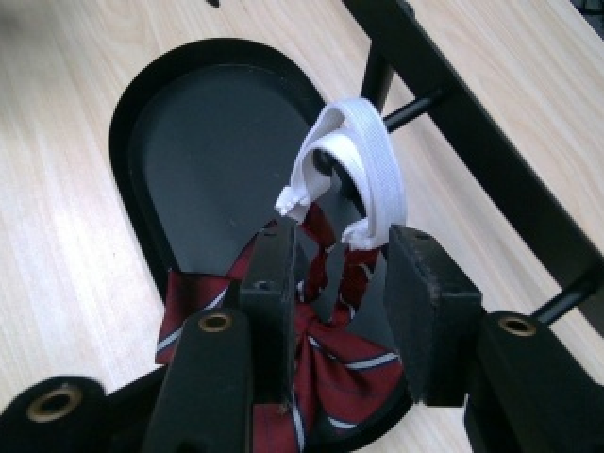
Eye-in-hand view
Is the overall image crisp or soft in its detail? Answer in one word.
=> Soft
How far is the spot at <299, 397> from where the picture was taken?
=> 0.234 meters
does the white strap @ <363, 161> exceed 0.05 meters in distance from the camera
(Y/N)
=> Y
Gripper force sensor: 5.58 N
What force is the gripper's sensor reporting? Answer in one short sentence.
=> The gripper's force sensor reads 5.58 N.
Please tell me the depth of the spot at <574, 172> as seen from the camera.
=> 0.314 meters
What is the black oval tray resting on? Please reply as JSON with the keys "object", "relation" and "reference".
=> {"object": "black oval tray", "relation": "on", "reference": "light wood-grain surface"}
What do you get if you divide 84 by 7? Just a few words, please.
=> It equals 12
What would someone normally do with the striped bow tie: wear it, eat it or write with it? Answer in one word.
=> Wear
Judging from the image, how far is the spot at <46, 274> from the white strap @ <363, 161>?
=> 0.271 meters
